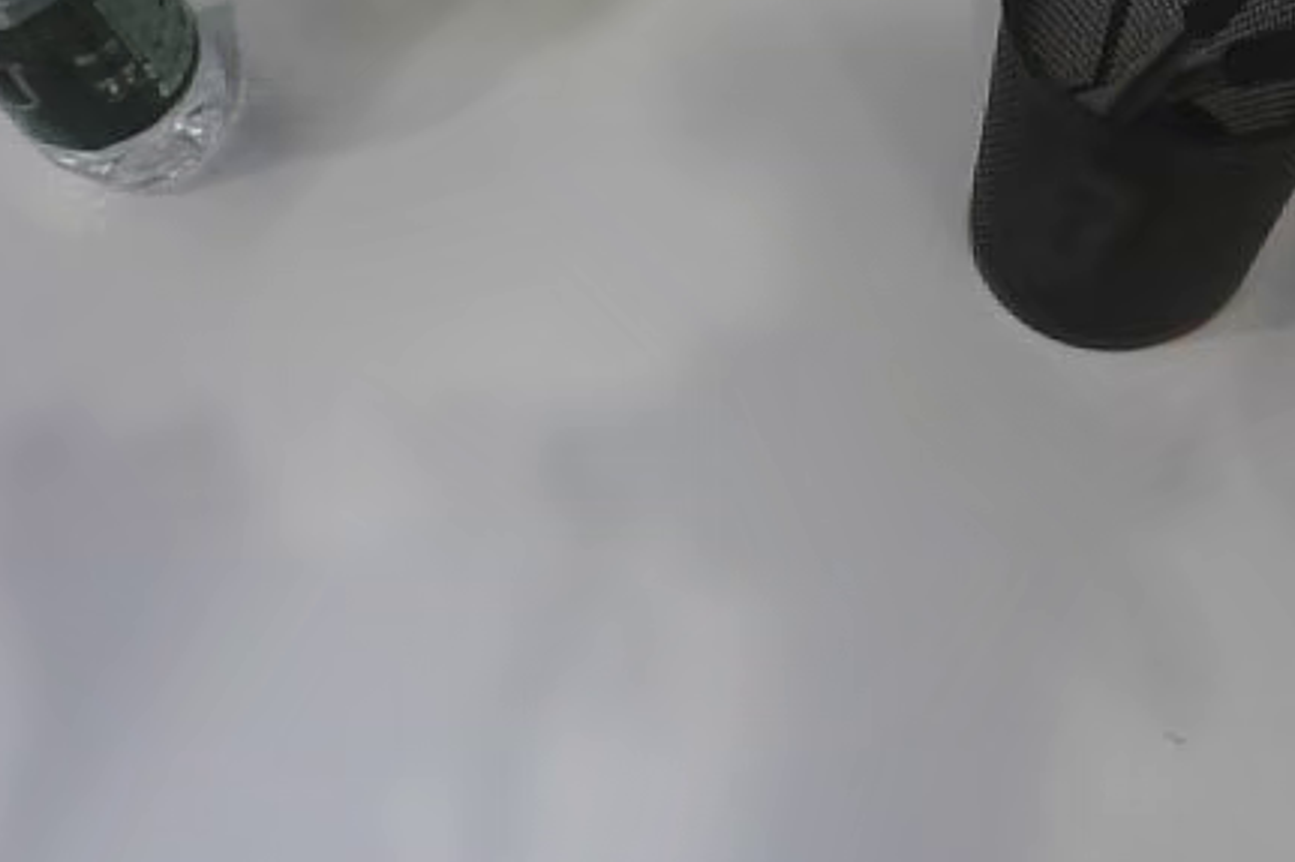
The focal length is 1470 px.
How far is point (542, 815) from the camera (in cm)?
39.3
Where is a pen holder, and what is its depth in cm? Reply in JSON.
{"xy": [1113, 235], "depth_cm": 35.1}
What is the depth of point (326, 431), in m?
0.425
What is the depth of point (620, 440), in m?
0.417
